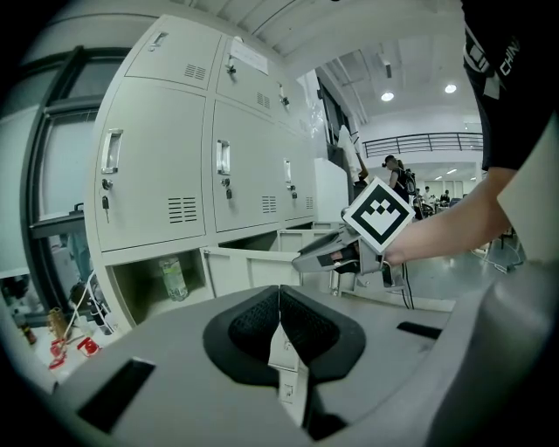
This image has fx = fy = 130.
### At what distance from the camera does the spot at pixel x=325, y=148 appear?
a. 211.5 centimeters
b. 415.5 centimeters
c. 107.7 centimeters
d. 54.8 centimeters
c

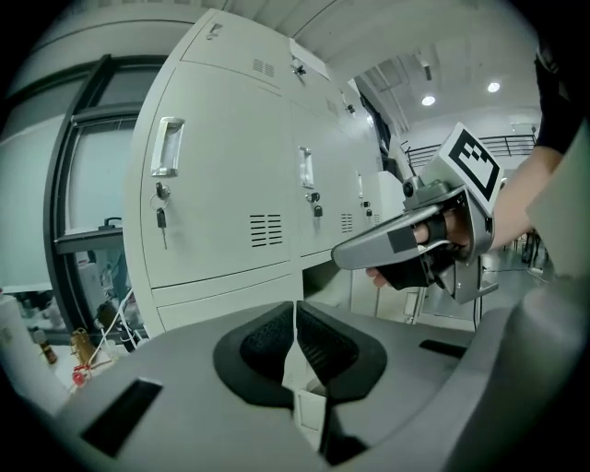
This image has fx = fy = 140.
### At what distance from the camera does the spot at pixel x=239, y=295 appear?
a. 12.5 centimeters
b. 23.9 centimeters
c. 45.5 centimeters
b

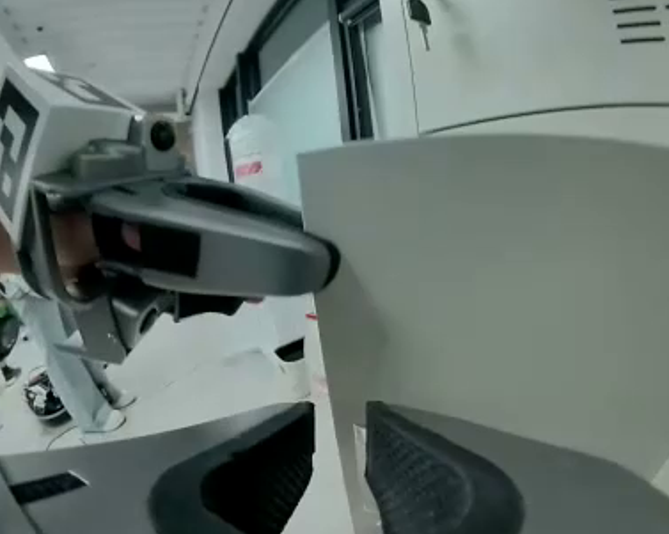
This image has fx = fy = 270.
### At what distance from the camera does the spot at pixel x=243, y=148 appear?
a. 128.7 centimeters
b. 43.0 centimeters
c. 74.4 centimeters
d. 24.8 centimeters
a

